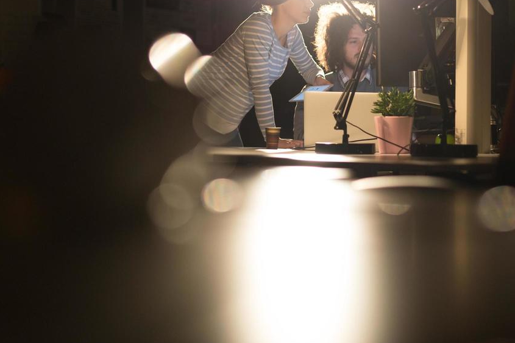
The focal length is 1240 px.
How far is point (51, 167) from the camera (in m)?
2.92
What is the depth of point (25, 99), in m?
2.89
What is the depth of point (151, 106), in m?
2.92
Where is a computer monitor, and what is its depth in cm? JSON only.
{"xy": [399, 33], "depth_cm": 494.6}
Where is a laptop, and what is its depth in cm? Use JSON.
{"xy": [326, 117], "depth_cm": 484.5}
